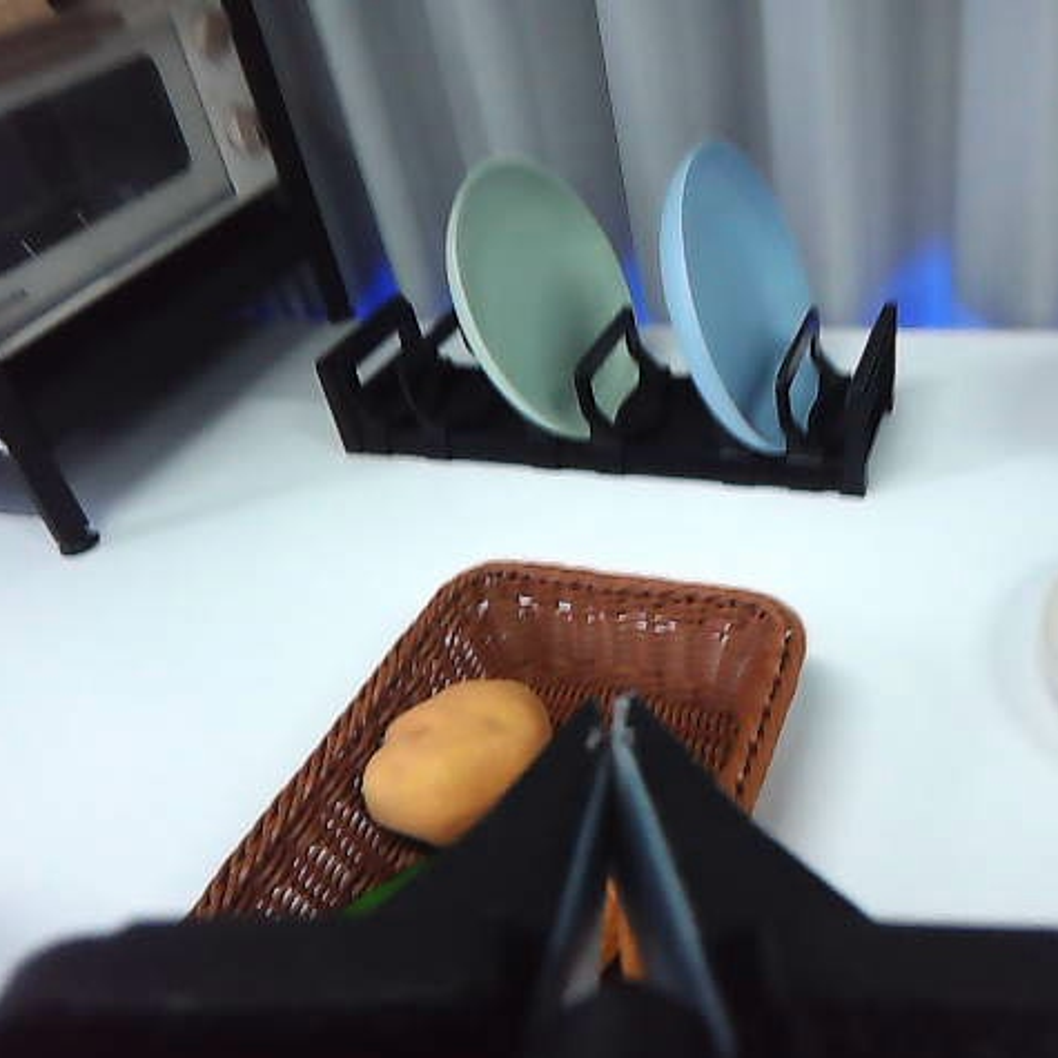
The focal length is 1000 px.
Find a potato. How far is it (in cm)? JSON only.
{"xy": [455, 756], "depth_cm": 41.3}
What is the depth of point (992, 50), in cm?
66.2
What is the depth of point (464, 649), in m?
0.511
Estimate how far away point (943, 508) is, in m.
0.610
